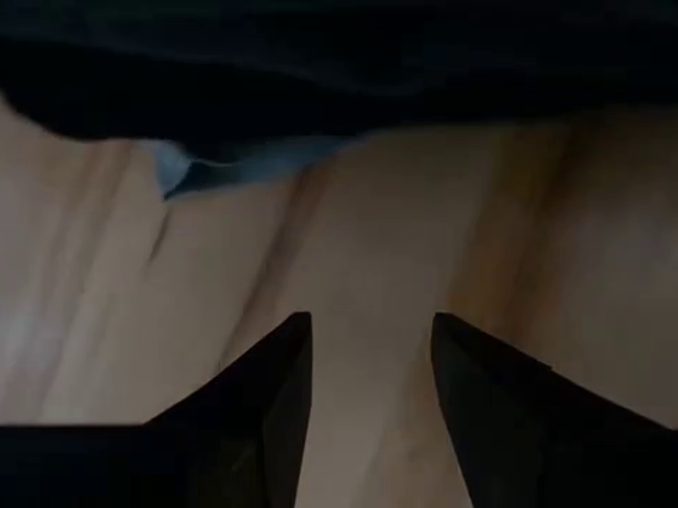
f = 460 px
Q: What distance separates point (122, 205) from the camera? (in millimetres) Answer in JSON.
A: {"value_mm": 156}
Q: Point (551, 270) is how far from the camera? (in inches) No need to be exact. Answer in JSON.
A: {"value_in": 5}
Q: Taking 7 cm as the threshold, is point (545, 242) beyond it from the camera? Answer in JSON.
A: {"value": true}
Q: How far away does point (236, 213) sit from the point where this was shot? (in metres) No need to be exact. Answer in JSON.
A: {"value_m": 0.14}
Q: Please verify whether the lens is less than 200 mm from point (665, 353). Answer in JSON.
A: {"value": true}
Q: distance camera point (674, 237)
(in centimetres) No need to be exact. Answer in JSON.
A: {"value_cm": 11}
